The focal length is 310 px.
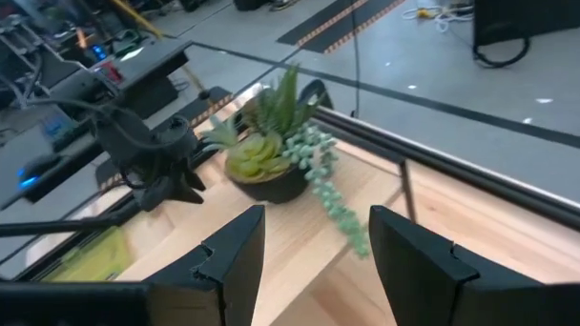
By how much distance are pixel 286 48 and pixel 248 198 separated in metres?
3.355

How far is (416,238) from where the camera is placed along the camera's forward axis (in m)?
0.079

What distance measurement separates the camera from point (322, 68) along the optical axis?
2.826 metres

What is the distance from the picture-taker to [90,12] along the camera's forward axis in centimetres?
102.7

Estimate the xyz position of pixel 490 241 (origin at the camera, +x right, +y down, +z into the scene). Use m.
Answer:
(0.258, 0.101, 0.395)

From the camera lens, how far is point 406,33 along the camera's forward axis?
2.725 m

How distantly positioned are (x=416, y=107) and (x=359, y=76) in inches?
26.65

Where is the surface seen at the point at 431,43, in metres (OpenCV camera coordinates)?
(1.124, -0.949, 2.455)

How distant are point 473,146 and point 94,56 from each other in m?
1.878

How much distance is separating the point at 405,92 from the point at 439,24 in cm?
98.6

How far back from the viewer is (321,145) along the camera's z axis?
34.1cm

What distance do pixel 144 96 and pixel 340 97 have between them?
5.237 feet

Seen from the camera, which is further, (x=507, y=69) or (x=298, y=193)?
(x=507, y=69)

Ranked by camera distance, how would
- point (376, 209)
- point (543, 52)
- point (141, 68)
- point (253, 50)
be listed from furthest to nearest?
1. point (253, 50)
2. point (543, 52)
3. point (141, 68)
4. point (376, 209)

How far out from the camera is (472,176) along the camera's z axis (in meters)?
0.455

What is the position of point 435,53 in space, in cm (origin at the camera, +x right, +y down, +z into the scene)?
(109.9, -82.5, 233.9)

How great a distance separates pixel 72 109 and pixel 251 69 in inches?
122.60

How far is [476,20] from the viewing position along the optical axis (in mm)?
1986

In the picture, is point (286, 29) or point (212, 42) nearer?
point (286, 29)

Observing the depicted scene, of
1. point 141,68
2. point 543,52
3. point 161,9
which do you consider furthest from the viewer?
point 161,9

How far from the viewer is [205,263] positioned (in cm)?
6.5

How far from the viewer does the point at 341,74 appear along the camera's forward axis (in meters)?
2.620
